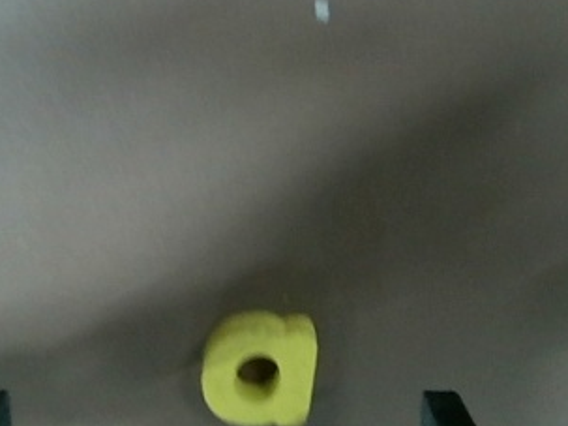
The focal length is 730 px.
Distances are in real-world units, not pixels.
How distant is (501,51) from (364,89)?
31mm

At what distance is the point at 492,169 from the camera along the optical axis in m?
0.165

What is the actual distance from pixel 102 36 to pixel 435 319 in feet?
0.327

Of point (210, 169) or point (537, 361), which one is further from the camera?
point (537, 361)

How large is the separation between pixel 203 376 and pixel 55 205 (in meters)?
0.050

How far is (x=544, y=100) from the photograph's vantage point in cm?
16.1

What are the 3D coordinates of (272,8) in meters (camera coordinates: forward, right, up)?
(0.148, -0.002, 0.043)

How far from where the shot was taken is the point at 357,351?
17.6 cm

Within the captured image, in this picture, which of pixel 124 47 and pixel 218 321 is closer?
pixel 124 47

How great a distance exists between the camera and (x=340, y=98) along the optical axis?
156 mm

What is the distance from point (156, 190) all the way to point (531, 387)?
0.339 feet

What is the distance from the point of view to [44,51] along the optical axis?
14.6cm

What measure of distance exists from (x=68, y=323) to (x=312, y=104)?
0.074 m

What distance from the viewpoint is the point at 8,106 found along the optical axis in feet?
0.489

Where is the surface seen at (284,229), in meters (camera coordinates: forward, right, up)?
(0.164, 0.000, -0.003)

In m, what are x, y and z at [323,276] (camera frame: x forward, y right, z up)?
(0.169, 0.009, -0.014)

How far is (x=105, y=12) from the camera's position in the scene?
14.5 cm

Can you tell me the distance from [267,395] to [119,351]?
35 mm

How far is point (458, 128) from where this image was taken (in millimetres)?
161

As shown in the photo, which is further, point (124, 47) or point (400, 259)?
point (400, 259)

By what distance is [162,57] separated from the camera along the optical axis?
0.149 m
